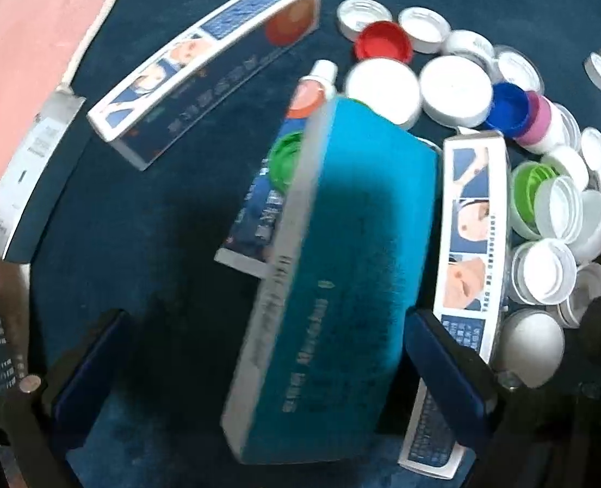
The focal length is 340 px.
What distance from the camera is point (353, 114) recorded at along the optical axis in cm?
9.9

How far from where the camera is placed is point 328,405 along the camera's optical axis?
0.328ft

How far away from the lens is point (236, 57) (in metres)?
0.137

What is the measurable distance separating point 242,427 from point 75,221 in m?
0.134

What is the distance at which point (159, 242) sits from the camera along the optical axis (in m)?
0.147

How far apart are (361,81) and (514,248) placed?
0.109 meters

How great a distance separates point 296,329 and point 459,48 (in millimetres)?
158

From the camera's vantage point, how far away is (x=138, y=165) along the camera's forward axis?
0.476 ft

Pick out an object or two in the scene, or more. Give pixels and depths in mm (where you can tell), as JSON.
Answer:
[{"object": "tube", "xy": [307, 100]}, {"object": "dark box", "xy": [29, 177], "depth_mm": 122}, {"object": "teal box", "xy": [329, 280], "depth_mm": 98}]

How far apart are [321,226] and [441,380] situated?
0.058 meters

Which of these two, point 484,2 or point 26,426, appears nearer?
point 26,426

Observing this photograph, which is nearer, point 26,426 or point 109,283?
point 26,426

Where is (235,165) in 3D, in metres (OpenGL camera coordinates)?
(-0.030, 0.037, -0.153)

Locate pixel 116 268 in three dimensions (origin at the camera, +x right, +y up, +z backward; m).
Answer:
(-0.089, -0.013, -0.145)

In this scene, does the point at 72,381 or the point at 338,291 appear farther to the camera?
the point at 338,291

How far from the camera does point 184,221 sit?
0.149 metres

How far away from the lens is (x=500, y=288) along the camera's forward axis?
100 millimetres

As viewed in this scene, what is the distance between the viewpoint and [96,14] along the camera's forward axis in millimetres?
167
